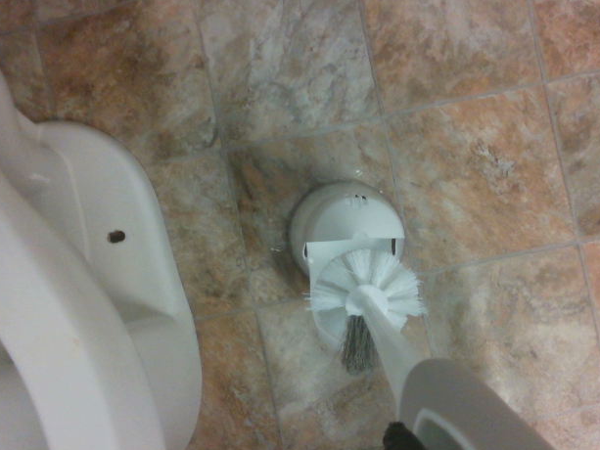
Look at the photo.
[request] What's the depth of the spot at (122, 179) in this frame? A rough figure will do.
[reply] About 0.76 metres
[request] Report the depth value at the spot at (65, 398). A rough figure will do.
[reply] About 0.38 metres
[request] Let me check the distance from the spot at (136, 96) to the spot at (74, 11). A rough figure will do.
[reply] About 0.14 metres
